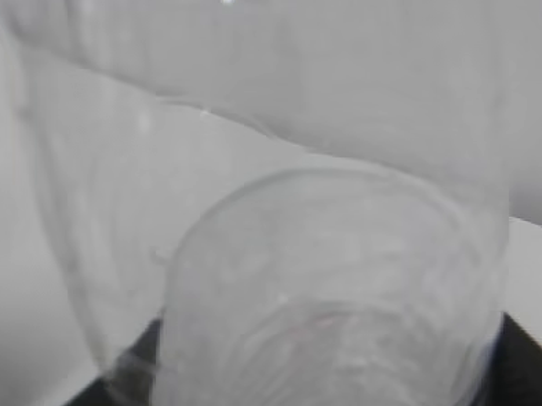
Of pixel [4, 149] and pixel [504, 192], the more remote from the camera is pixel [4, 149].
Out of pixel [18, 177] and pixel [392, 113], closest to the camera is pixel [392, 113].
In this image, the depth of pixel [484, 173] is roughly 0.344 m.
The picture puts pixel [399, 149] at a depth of 0.349 m.
